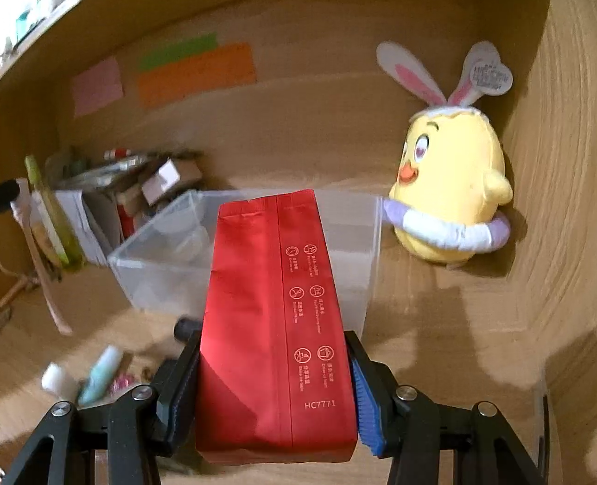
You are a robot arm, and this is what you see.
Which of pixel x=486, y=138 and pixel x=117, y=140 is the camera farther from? pixel x=117, y=140
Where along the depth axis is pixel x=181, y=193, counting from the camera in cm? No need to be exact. about 41cm
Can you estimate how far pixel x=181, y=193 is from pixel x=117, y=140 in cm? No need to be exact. about 19cm
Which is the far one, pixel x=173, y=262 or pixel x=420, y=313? pixel x=173, y=262
